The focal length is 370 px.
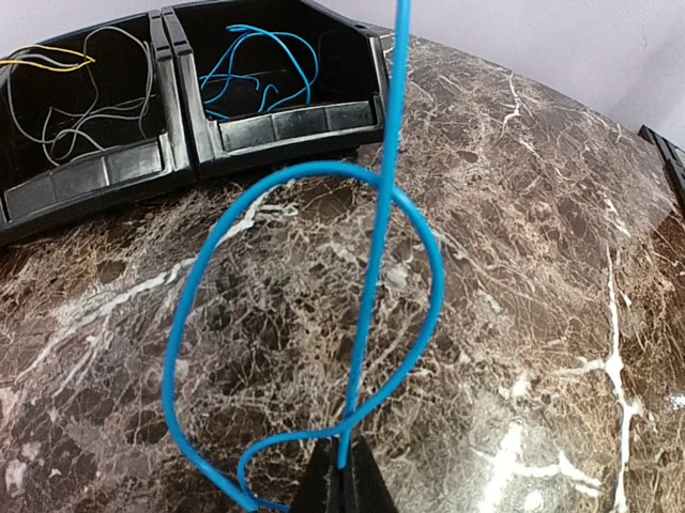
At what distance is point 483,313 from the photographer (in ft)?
0.554

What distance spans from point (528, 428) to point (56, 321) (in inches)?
8.79

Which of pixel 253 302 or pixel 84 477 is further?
pixel 253 302

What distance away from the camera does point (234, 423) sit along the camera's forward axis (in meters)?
0.127

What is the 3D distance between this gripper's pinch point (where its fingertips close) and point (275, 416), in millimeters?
46

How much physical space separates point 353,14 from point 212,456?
663mm

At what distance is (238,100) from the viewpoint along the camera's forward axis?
0.271 meters

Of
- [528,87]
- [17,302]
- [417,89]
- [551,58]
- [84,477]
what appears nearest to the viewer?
[84,477]

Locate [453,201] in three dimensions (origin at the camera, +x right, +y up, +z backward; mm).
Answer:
(75, 35, -219)

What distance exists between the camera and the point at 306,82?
276 millimetres

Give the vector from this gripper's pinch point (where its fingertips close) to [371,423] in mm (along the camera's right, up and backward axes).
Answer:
(12, -10, -39)

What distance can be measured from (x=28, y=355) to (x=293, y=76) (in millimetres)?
298

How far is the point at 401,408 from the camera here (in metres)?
0.137

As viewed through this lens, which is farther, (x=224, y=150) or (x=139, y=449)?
(x=224, y=150)

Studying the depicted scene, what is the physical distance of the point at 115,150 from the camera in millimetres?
155

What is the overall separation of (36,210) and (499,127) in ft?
1.149

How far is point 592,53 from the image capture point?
15.45 inches

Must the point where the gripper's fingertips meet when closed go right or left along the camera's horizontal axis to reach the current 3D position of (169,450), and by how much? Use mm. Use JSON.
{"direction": "left", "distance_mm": 64}

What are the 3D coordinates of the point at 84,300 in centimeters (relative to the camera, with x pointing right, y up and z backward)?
(-12.2, -2.1, -15.1)

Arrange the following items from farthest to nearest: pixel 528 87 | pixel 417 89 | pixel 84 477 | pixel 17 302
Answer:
pixel 528 87
pixel 417 89
pixel 17 302
pixel 84 477

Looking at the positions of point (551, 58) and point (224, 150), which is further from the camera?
point (551, 58)

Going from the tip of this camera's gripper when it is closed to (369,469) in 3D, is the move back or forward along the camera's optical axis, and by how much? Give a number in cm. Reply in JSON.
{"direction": "back", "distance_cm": 1.9}

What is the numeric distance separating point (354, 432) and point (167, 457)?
72 millimetres

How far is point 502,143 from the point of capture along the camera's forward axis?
27.7cm

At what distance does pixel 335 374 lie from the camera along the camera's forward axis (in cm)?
14.4

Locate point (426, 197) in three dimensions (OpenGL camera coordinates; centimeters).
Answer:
(5.7, 3.8, -22.0)

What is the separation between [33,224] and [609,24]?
66.9cm
